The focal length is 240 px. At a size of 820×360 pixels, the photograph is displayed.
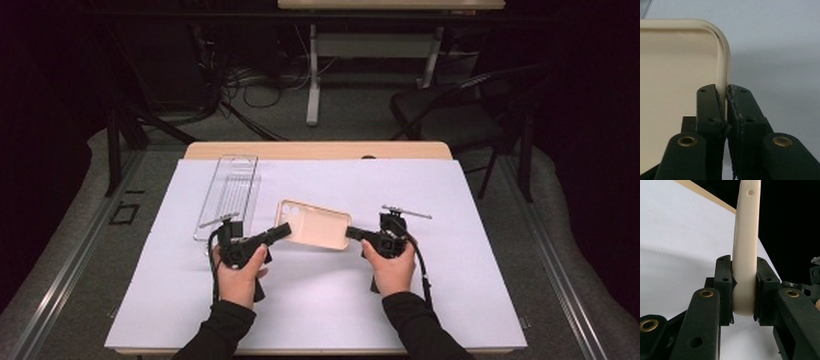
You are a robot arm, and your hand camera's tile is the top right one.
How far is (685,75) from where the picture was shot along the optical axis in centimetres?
11.7

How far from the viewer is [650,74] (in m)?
0.118

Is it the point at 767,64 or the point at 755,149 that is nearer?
the point at 755,149

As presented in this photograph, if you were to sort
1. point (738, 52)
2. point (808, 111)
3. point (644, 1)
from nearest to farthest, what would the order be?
point (808, 111) < point (738, 52) < point (644, 1)

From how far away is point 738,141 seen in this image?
7.7 cm

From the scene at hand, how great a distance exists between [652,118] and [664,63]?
0.102 ft

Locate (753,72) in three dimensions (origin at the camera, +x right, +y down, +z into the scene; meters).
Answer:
(0.018, -0.013, 0.184)

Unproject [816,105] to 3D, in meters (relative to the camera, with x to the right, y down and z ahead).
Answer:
(0.051, 0.009, 0.148)

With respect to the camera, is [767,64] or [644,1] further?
[644,1]

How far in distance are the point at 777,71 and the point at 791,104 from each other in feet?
0.091

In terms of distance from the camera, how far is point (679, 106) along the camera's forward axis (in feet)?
0.398

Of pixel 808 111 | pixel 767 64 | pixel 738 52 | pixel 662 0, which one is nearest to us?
pixel 808 111

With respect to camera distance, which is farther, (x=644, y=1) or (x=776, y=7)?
(x=644, y=1)

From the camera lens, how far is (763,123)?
0.076 metres

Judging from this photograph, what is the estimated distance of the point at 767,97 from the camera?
0.551 feet

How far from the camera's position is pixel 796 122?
150 millimetres

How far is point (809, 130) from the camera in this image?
14.4cm

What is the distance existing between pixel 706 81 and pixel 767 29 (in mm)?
96

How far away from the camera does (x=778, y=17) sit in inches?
7.55

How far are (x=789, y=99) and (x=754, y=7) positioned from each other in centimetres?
9.8

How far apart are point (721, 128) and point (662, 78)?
0.056 m

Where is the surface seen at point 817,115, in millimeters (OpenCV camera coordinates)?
(51, 15, 145)

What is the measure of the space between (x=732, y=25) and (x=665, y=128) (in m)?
0.130
